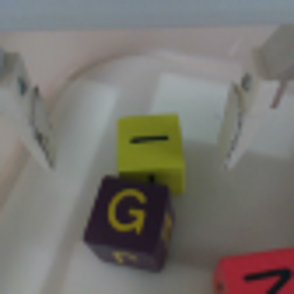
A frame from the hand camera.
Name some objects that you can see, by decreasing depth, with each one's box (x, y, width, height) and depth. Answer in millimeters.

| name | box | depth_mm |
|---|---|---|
| yellow cube | [119, 116, 67, 80] | 195 |
| purple letter cube | [84, 175, 91, 95] | 174 |
| red cube | [214, 248, 80, 46] | 158 |

